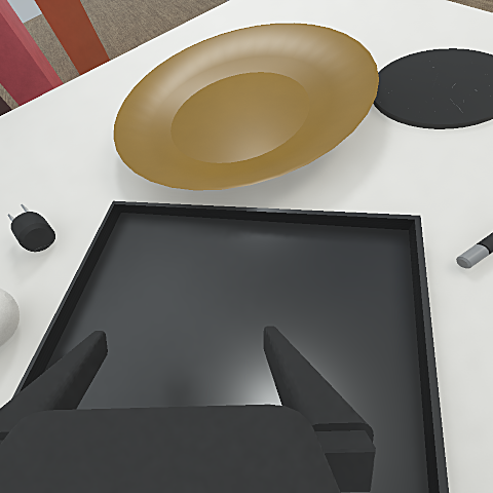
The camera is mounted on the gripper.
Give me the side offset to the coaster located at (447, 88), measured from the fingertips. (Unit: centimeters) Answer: Right: 18.8 cm
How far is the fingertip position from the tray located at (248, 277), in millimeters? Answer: 66 mm
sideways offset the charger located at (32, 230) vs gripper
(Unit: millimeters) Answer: Left: 123 mm
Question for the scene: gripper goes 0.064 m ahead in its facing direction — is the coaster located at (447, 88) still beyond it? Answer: Yep
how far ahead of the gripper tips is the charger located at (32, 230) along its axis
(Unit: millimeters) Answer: 104 mm
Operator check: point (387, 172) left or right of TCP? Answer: Right
